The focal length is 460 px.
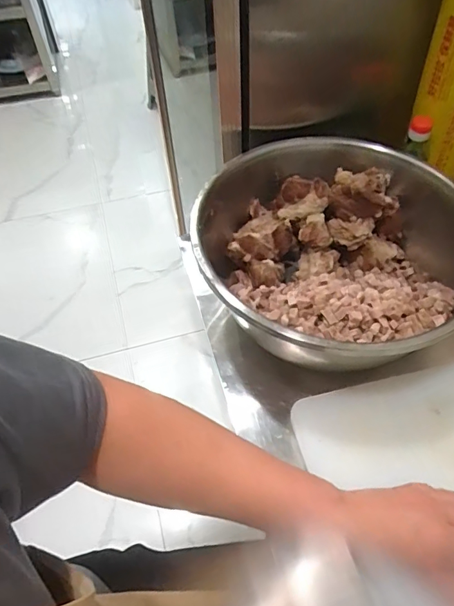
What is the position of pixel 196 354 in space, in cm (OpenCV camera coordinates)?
(-10.0, 17.4, 153.1)

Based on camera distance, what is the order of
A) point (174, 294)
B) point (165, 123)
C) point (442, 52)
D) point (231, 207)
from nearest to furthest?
point (442, 52)
point (231, 207)
point (165, 123)
point (174, 294)

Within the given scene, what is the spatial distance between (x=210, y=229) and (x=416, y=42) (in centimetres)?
42.5

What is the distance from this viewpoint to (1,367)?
0.29m

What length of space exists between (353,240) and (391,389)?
20.8 centimetres

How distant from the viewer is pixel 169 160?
1.36 metres

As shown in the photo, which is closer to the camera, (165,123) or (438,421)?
(438,421)

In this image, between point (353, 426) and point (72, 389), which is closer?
point (72, 389)

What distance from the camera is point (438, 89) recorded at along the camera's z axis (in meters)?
0.56

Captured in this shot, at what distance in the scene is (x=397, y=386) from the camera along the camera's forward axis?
532 millimetres

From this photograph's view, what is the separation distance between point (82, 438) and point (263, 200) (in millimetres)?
485

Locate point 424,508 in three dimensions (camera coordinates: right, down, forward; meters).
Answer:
(0.168, 0.174, 0.374)

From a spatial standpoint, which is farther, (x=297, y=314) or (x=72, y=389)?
(x=297, y=314)

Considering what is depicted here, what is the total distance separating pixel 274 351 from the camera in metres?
0.57

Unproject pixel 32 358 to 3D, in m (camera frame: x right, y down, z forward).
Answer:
(-0.134, 0.039, 0.327)

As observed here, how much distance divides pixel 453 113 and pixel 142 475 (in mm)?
556

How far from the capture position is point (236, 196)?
68.7 centimetres

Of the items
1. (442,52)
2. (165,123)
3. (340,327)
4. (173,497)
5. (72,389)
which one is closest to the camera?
(72,389)

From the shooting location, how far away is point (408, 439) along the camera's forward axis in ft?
1.62

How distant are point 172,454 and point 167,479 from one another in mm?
22

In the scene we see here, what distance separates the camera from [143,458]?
0.37 metres

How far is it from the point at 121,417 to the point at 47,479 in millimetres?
68

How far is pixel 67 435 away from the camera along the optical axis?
1.044 ft
